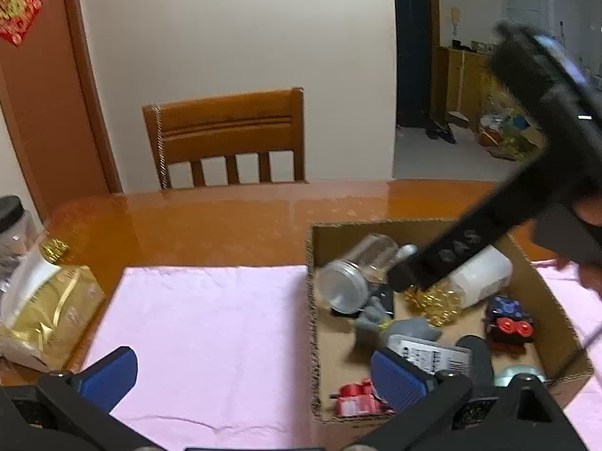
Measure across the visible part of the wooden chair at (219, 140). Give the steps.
Real span ~ 36.8 cm
Edge pixels: (150, 146), (304, 134)
Span in the image = sqrt((304 - 150)**2 + (146 - 134)**2) = 154 px
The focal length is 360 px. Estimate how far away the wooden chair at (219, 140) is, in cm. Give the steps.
Distance = focal length * real span / span in the image = 360 * 36.8 / 154 = 86.0 cm
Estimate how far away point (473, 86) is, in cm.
278.9
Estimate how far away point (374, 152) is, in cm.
205.7
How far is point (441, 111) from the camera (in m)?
3.154
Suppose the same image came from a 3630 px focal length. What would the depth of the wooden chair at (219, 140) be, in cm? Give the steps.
Distance = focal length * real span / span in the image = 3630 * 36.8 / 154 = 867.4 cm
